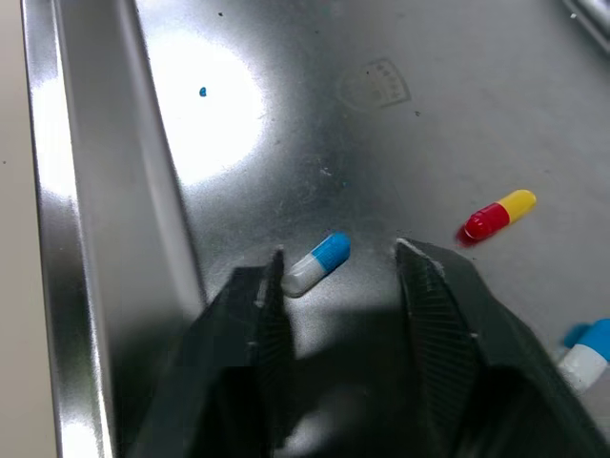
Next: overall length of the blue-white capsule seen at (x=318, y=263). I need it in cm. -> ~2.3 centimetres
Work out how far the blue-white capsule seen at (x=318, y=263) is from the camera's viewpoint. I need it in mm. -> ~101 millimetres
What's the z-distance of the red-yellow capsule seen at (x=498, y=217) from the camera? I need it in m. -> ~0.104 metres
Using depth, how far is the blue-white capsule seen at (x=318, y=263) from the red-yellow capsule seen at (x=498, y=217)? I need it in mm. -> ~52 millimetres
